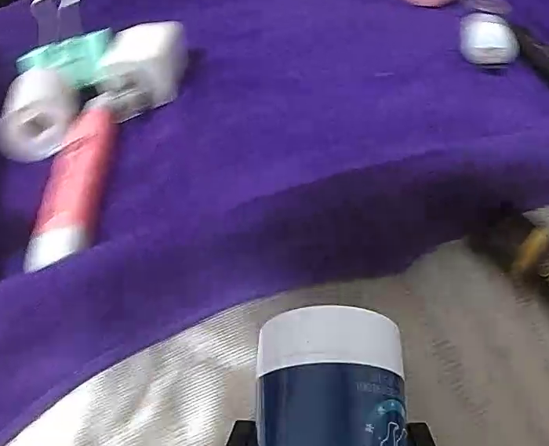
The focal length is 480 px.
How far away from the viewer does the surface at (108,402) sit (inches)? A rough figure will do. Approximately 5 in.
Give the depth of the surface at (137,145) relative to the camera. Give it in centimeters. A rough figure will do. Somewhere near 19 cm.
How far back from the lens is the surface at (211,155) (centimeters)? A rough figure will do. Around 18 cm.
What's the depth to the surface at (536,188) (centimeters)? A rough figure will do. I'd say 15 cm.
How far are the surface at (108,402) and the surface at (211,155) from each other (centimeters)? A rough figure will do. Best guess: 10 cm.
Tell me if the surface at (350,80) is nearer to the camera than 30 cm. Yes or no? Yes.
